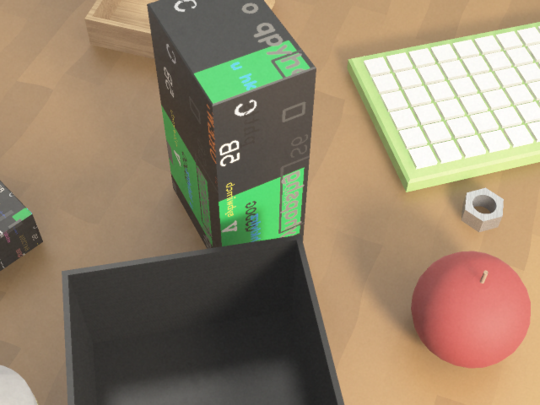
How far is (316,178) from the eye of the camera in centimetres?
59.3

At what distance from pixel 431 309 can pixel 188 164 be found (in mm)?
172

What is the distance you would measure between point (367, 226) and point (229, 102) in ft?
0.637

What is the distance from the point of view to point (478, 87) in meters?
0.626

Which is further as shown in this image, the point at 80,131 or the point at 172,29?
the point at 80,131

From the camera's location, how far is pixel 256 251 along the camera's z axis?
46.1 cm

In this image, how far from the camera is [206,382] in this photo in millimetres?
495

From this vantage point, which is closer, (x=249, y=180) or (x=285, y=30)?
(x=285, y=30)

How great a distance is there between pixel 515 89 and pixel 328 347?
0.305 meters

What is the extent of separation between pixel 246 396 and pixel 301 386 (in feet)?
0.111

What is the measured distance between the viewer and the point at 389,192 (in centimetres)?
58.6

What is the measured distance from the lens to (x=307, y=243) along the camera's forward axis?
1.835 ft

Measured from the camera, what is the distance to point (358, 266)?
1.801 feet

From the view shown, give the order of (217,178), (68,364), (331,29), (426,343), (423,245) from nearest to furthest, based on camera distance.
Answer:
1. (68,364)
2. (217,178)
3. (426,343)
4. (423,245)
5. (331,29)

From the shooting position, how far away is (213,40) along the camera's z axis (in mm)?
432

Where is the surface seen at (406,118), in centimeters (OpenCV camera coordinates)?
(10.2, -6.3, 60.6)

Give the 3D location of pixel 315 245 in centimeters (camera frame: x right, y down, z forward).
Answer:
(3.1, 2.9, 55.9)

